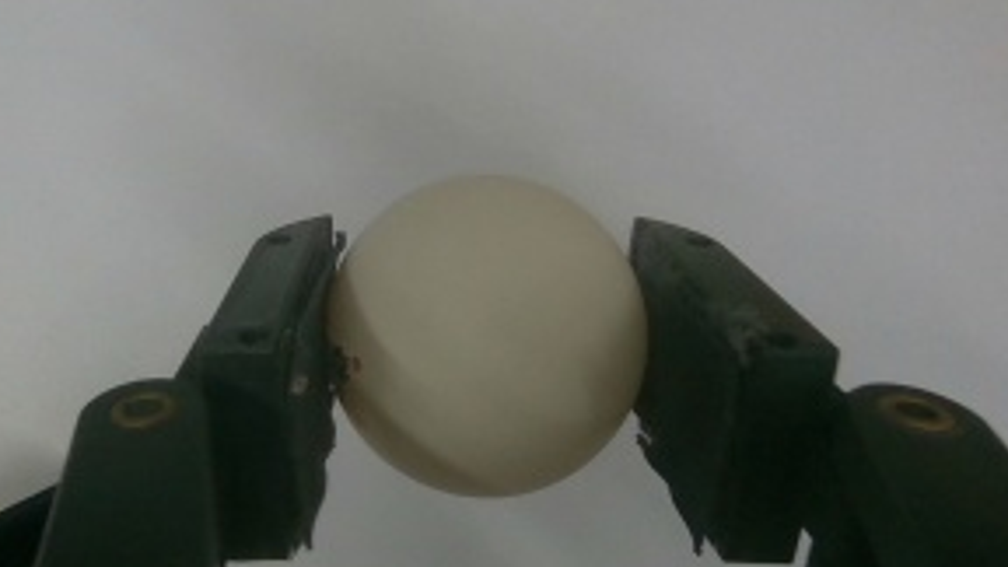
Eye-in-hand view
(1) Grasp planning: width of the ball?
Options: 0.106 m | 0.063 m | 0.037 m | 0.022 m
Solution: 0.037 m
(2) Report the depth value at the ball.
Options: 0.298 m | 0.198 m | 0.131 m | 0.087 m
Solution: 0.087 m
